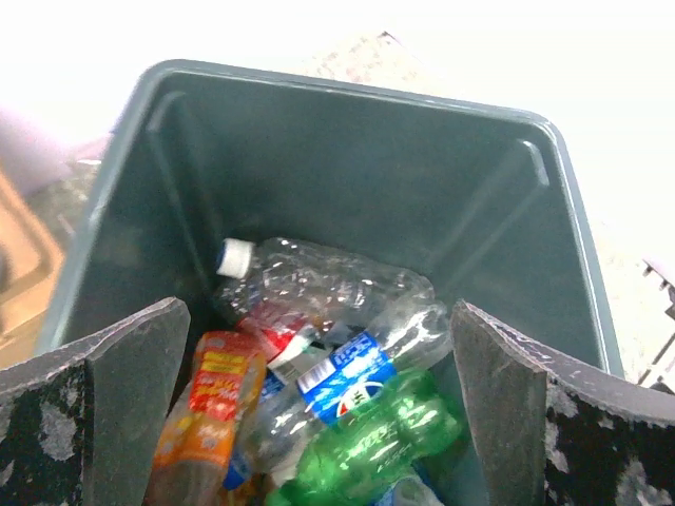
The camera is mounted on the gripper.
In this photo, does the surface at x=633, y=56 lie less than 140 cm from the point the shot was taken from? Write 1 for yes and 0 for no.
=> 1
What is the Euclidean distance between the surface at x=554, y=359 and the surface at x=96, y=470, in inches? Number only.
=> 3.9
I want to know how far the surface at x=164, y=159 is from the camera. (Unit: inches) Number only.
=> 11.5
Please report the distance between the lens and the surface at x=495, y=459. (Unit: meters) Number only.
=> 0.108
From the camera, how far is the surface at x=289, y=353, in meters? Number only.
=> 0.446
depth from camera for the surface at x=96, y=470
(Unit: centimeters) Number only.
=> 9.3
